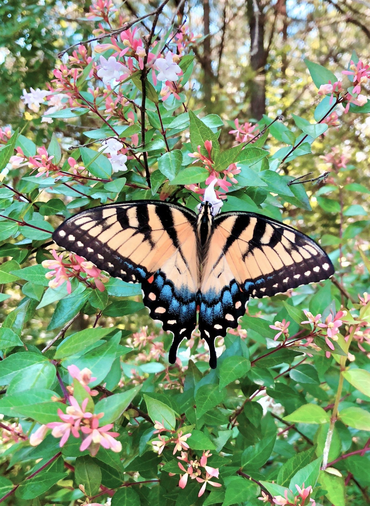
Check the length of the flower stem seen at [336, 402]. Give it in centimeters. 5.5 centimeters
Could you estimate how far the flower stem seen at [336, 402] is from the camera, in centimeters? 17.3 centimeters
